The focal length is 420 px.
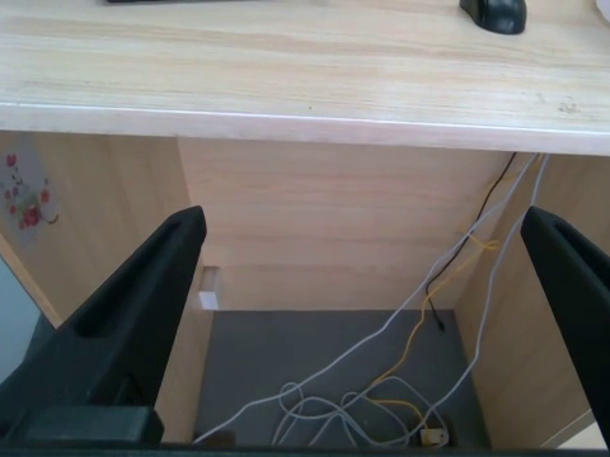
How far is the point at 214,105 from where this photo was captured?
0.279 meters

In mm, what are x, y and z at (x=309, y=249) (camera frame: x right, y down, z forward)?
(13, 54, 1091)

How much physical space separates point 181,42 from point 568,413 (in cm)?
89.4

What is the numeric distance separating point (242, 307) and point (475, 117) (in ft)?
3.512

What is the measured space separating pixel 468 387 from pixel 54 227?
108.5 centimetres

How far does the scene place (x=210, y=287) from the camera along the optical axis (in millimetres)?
1084

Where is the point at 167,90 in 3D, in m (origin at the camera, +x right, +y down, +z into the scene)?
(-0.091, -0.091, 0.292)

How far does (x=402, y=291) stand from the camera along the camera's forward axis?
48.65 inches

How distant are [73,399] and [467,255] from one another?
1153mm

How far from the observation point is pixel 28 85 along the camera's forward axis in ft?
0.960

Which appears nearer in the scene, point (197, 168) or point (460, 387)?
point (197, 168)

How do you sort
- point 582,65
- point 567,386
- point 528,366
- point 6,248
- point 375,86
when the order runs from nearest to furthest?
point 375,86 < point 582,65 < point 6,248 < point 567,386 < point 528,366

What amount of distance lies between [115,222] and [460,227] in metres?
0.792

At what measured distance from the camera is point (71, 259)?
1.627 ft

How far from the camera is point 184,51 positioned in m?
0.338

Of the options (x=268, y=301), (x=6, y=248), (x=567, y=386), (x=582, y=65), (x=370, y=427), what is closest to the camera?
(x=582, y=65)

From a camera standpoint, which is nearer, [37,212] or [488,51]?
[488,51]

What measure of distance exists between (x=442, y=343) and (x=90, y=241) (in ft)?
3.332

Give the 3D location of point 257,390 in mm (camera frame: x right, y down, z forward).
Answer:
(-124, 429, 1136)

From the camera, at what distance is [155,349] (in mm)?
98

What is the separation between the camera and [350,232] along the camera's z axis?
105.2 centimetres

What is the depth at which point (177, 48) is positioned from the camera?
1.119ft

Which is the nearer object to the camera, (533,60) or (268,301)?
(533,60)
